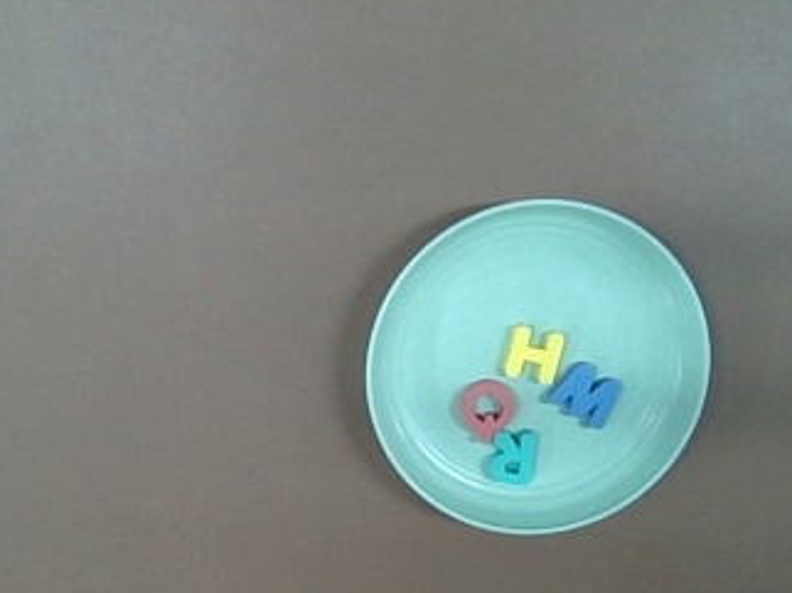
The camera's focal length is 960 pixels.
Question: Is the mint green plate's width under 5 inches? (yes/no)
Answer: No.

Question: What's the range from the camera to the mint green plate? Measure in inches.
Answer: 22.0 inches.

